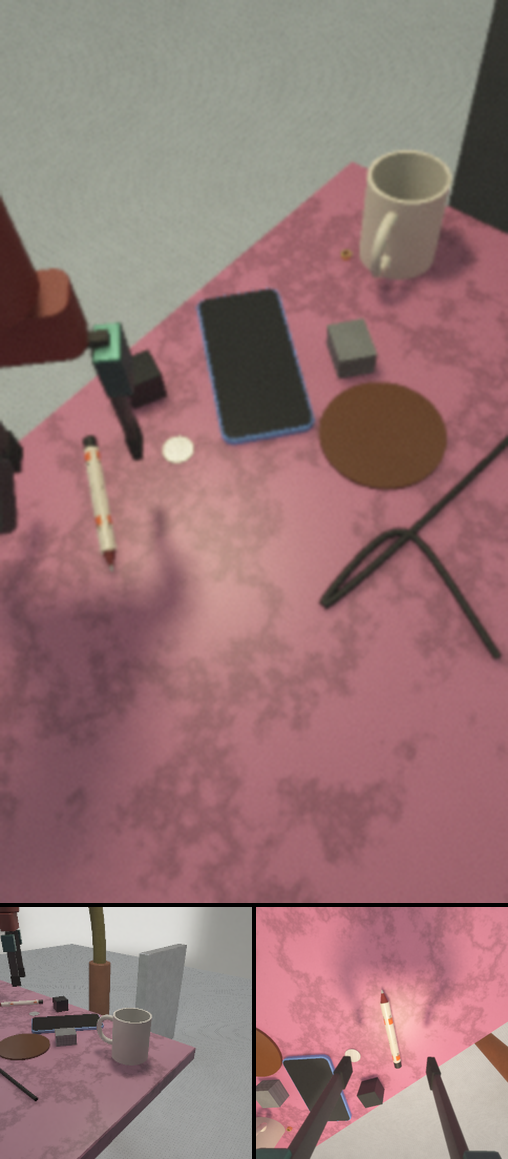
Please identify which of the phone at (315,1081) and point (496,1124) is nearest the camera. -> the phone at (315,1081)
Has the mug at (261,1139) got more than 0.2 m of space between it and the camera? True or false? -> true
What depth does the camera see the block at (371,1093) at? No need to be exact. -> 0.22 m
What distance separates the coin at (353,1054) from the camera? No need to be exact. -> 0.23 m
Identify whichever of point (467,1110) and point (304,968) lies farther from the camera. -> point (467,1110)
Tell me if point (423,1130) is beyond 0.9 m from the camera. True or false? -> true
